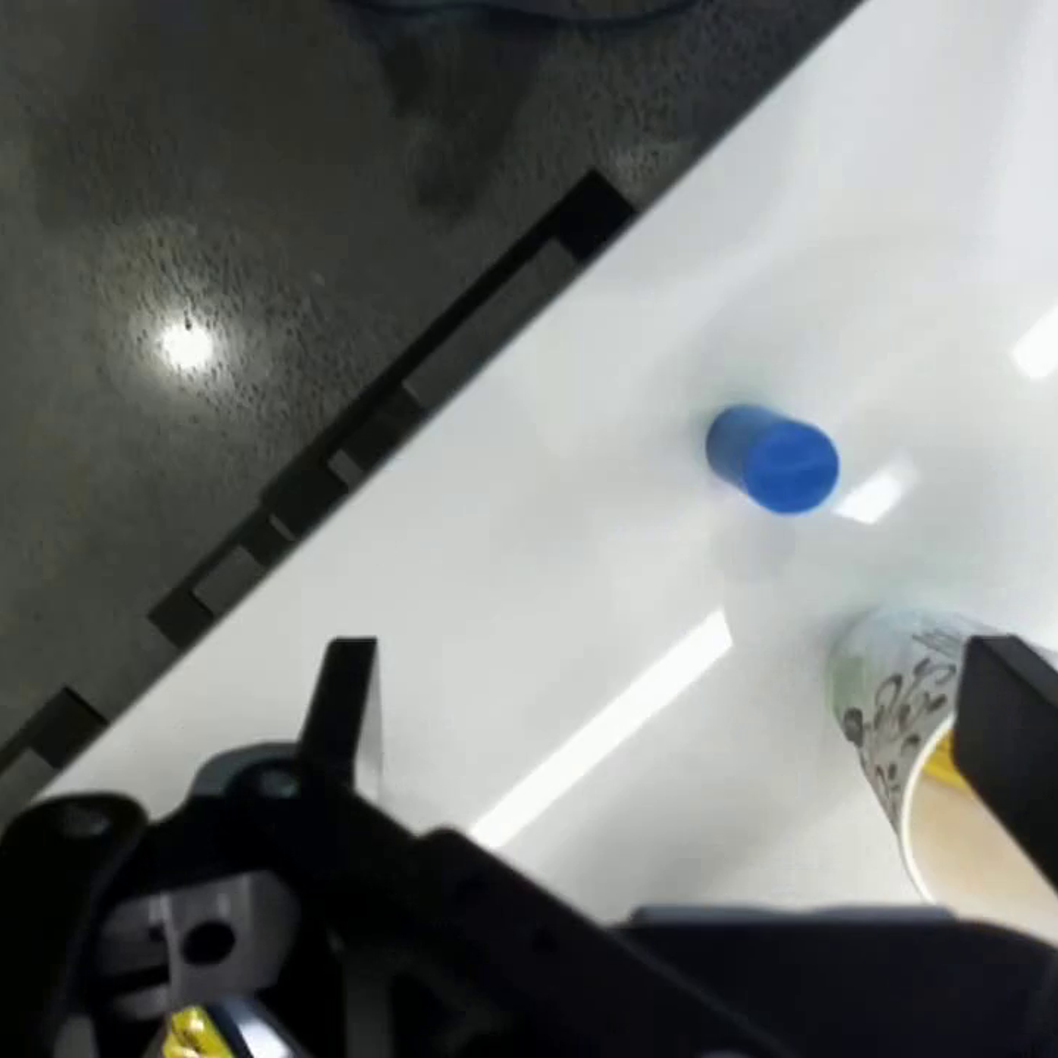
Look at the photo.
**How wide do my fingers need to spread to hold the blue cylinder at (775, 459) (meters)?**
Approximately 0.028 m.

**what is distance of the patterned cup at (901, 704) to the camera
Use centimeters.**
The camera is 32.3 cm from the patterned cup at (901, 704).

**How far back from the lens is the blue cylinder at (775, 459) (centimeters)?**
Its depth is about 33.0 cm.

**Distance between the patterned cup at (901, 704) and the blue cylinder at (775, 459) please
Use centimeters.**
Straight line: 8.3 cm.

